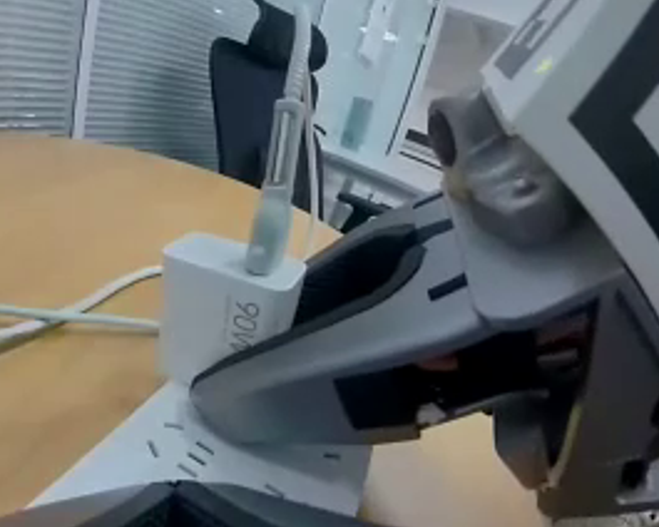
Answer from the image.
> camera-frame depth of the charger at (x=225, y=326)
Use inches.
4.9 in
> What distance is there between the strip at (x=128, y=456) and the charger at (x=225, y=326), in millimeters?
57 mm
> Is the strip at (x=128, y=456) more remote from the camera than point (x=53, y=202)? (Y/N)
N
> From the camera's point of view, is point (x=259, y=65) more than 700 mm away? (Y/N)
Y
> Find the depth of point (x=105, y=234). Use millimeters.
283 mm
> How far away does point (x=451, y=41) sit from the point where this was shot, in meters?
3.436 m
